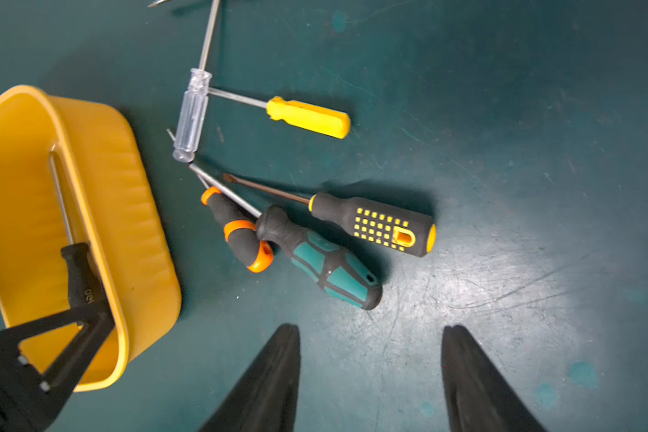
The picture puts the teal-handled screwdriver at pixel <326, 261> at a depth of 22.0 cm.
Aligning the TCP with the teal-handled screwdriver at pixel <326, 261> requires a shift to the left.
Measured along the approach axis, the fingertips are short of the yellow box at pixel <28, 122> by 22.8 cm.
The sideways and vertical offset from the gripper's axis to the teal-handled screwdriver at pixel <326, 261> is 2.8 cm left and 6.3 cm down.
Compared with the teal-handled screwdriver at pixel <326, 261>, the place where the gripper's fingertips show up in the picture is lower.
